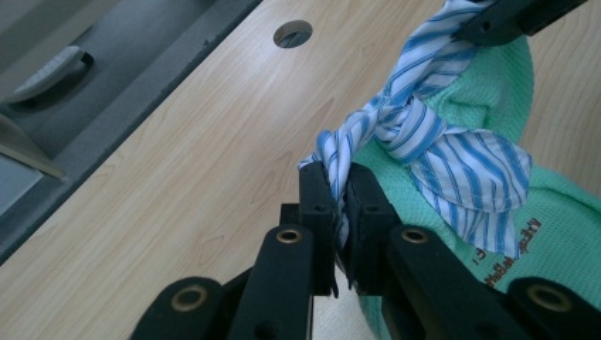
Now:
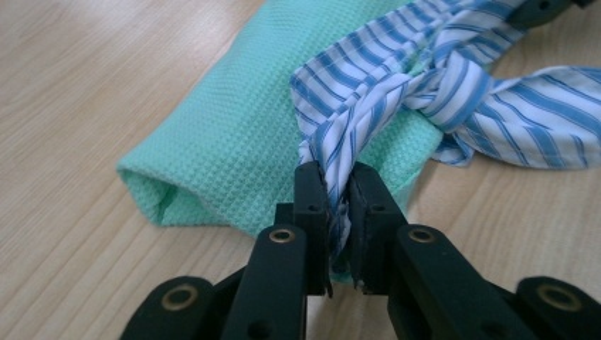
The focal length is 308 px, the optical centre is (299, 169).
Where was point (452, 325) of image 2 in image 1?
on the gripper
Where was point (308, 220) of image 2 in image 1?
on the gripper
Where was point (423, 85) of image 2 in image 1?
moved
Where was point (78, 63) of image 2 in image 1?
hidden
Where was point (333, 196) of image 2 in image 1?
moved
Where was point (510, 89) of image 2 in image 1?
moved
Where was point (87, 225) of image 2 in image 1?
out of view
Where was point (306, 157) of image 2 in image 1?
moved
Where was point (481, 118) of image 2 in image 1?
moved
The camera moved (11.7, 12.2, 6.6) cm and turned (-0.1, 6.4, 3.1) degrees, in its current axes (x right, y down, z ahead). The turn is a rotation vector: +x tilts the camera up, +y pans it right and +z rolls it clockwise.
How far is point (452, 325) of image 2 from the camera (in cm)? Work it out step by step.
In image 1: it moves with the camera, so can't triangulate
Depth ≈ 4.5 cm
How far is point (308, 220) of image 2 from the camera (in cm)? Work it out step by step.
In image 1: it moves with the camera, so can't triangulate
Depth ≈ 7.4 cm
